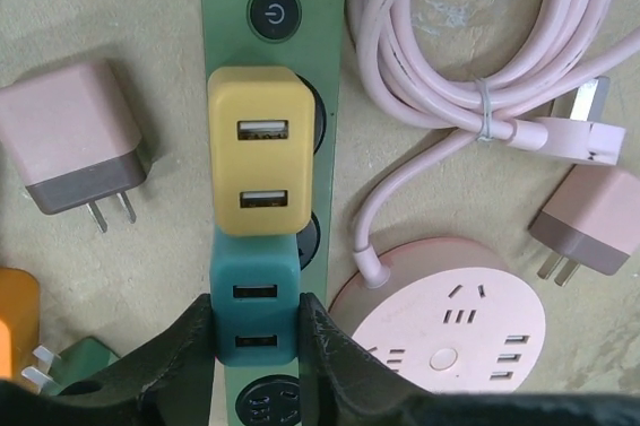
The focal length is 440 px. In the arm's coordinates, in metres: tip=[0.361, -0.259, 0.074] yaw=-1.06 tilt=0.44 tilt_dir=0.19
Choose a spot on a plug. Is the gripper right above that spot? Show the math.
Plug: at (63, 122)
Where the gripper would land: (245, 231)
Offset right in the image ~ -0.060 m
Offset up in the image ~ 0.056 m
Image right, in the arm's axes = (cos(yaw), sin(yaw)) = (cos(-1.06), sin(-1.06)) = (0.489, -0.872)
Image up, in the arm's axes = (-sin(yaw), cos(yaw)) = (0.872, 0.489)
Move = offset right * image right + offset up * image up = -0.060 * (0.489, -0.872) + 0.056 * (0.872, 0.489) = (0.019, 0.080) m
Goal = tip + move = (0.361, -0.259) + (0.019, 0.080) = (0.380, -0.179) m
Length of the move = sqrt(0.019**2 + 0.080**2) = 0.082 m
Lined up (within 0.02 m)? 0.082 >= 0.02, so no
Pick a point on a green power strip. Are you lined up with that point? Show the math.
Green power strip: at (271, 7)
Where the gripper would land: (245, 231)
Offset right in the image ~ 0.008 m
Offset up in the image ~ 0.090 m
Image right, in the arm's axes = (cos(yaw), sin(yaw)) = (cos(-1.06), sin(-1.06)) = (0.489, -0.872)
Image up, in the arm's axes = (-sin(yaw), cos(yaw)) = (0.872, 0.489)
Move = offset right * image right + offset up * image up = 0.008 * (0.489, -0.872) + 0.090 * (0.872, 0.489) = (0.082, 0.037) m
Goal = tip + move = (0.361, -0.259) + (0.082, 0.037) = (0.443, -0.222) m
Length of the move = sqrt(0.082**2 + 0.037**2) = 0.090 m
Lined up (within 0.02 m)? 0.090 >= 0.02, so no
